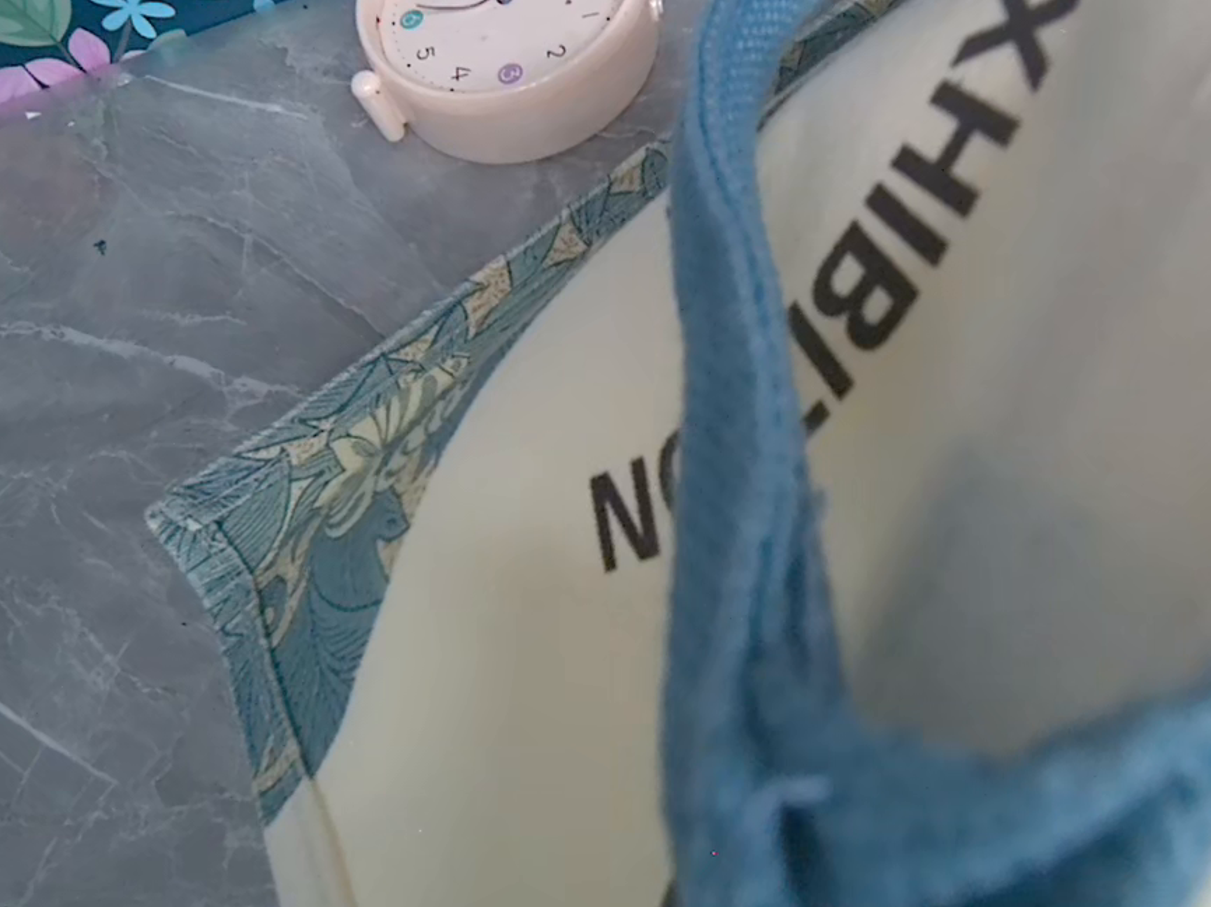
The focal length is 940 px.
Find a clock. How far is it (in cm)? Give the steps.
Pixel: (513, 7)
Edges: (355, 8), (657, 25)
Size in the image = √((657 − 355)² + (25 − 8)²) = 302 px
Real size ≈ 12.9 cm
Distance from the camera = focal length × real size / size in the image = 940 × 12.9 / 302 = 40.2 cm
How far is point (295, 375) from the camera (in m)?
0.37
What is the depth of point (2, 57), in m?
0.46
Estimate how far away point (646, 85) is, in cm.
41.1
